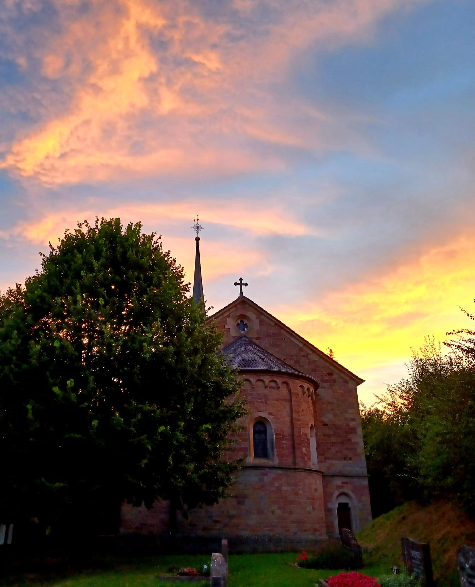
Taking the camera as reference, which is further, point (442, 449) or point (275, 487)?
point (275, 487)

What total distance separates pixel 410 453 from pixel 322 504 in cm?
525

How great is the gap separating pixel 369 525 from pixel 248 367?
9148 mm

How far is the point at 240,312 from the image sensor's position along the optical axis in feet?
101

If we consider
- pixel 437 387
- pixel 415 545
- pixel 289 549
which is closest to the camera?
pixel 415 545

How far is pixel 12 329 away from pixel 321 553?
13.2 meters

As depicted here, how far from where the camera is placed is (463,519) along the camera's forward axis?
15570 millimetres

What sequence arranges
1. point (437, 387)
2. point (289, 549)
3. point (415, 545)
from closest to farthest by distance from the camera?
point (415, 545) → point (437, 387) → point (289, 549)

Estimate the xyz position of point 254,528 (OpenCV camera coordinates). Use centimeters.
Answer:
(74, 1029, 2242)

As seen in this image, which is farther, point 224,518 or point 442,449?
point 224,518

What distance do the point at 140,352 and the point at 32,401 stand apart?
3.69 m

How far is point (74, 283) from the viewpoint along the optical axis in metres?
18.2

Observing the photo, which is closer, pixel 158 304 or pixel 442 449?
pixel 442 449

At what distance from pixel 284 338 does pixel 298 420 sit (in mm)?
6526

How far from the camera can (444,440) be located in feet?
48.3

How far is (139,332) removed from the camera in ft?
58.1

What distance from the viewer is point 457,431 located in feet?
44.9

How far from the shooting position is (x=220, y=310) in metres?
30.2

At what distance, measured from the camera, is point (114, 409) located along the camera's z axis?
17328 millimetres

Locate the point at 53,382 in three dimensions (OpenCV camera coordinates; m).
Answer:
(-5.74, 2.76, 15.95)

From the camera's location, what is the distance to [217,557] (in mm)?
13859

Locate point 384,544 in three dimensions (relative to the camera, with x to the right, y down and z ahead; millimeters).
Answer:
(5415, 9225, 18797)

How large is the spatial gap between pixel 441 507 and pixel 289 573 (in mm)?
5694
